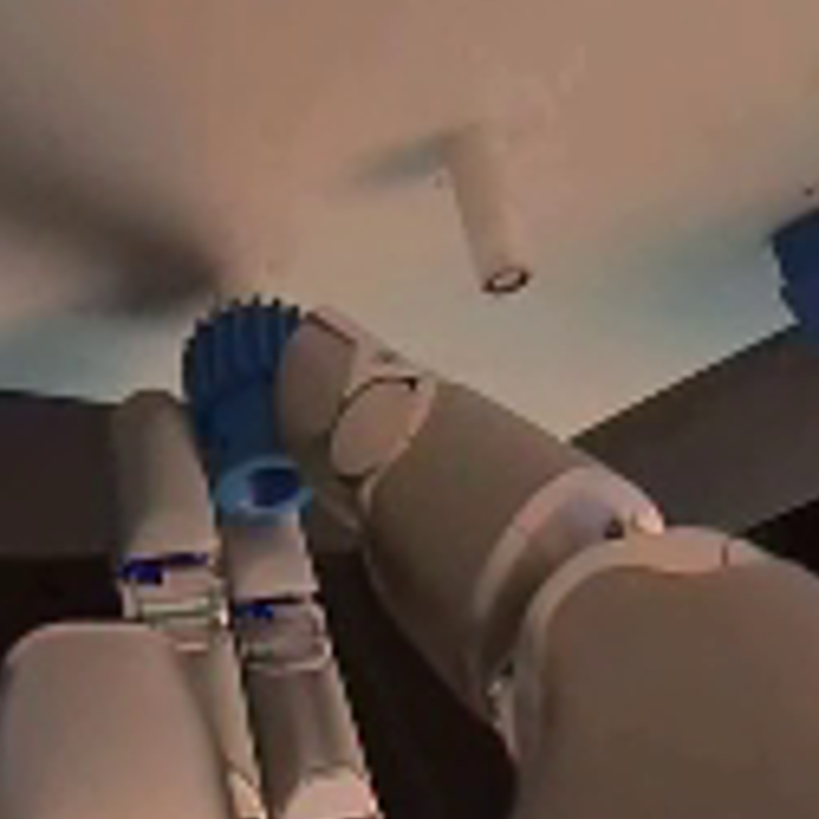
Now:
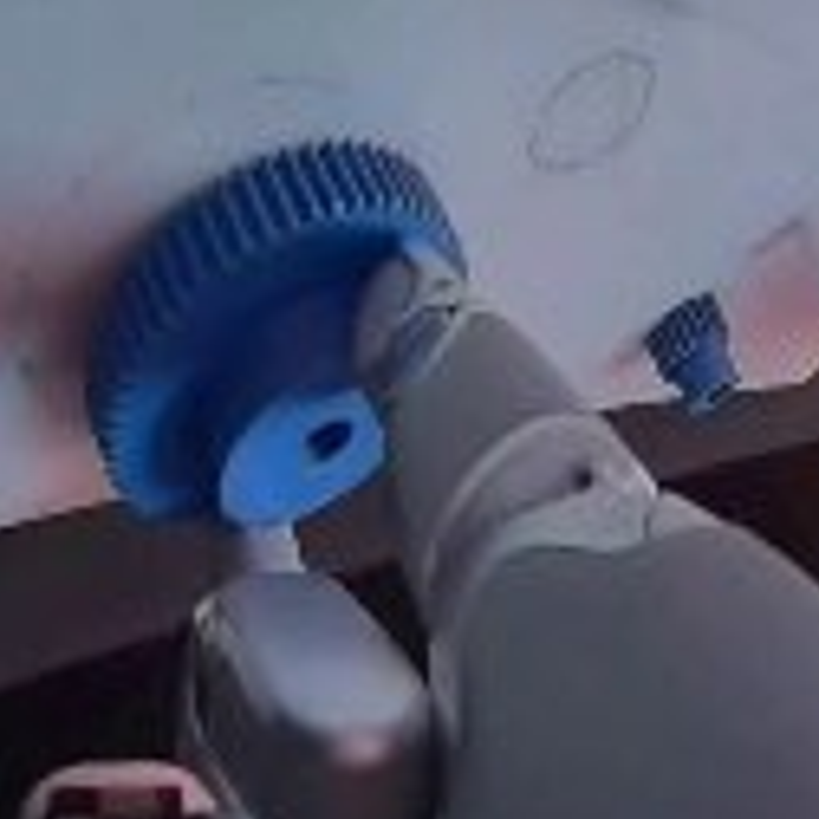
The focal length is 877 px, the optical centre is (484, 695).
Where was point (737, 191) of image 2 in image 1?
[302, 0]
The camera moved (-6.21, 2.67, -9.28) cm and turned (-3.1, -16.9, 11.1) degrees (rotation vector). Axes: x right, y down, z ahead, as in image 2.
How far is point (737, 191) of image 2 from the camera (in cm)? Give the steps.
Match in image 1: (302, 0)
Lens distortion: too large to triangulate
Estimated depth ≈ 17.5 cm
